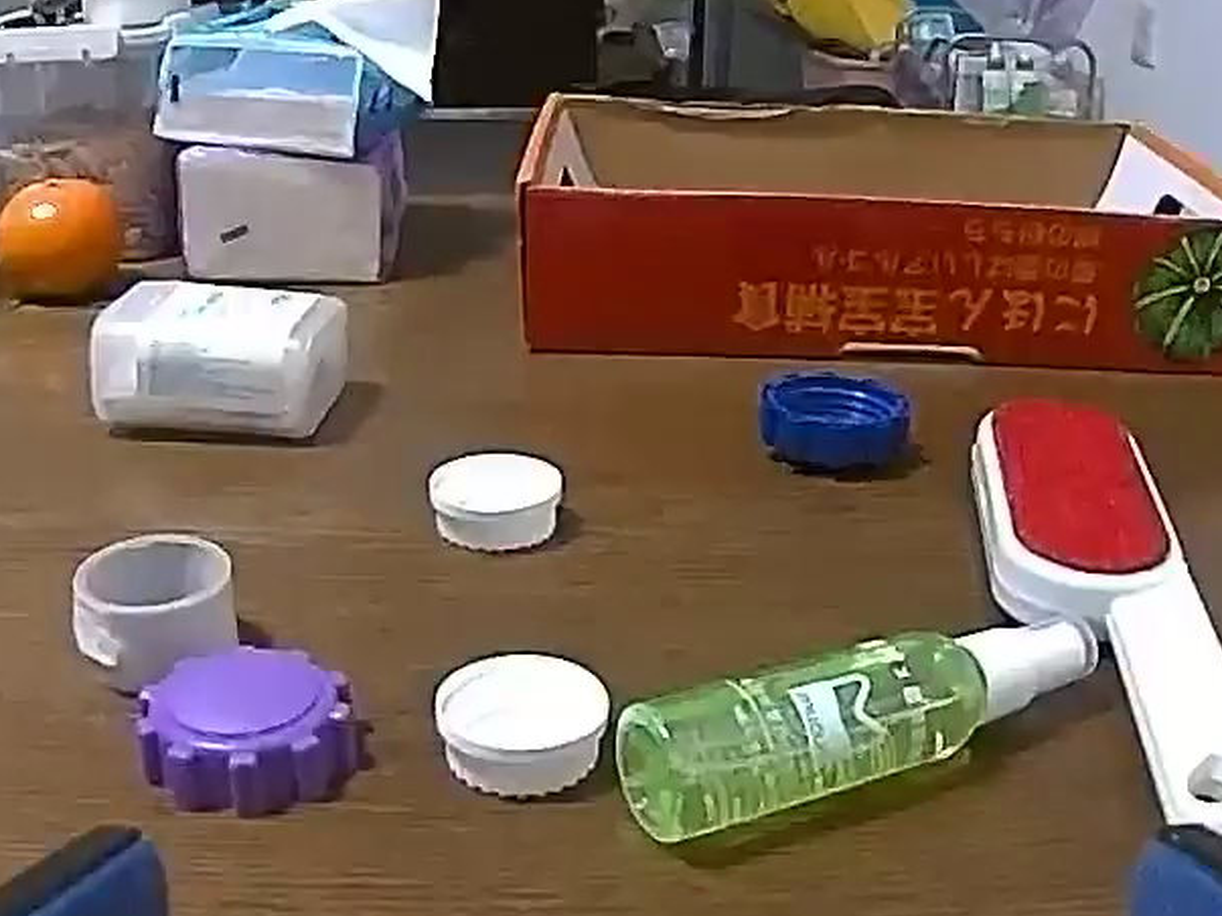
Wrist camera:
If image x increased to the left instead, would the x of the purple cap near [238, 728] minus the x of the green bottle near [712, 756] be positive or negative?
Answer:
positive
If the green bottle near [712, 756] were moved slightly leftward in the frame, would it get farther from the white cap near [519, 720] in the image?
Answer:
no
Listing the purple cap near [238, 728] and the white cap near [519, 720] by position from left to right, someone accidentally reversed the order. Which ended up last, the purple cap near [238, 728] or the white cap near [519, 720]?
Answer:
the purple cap
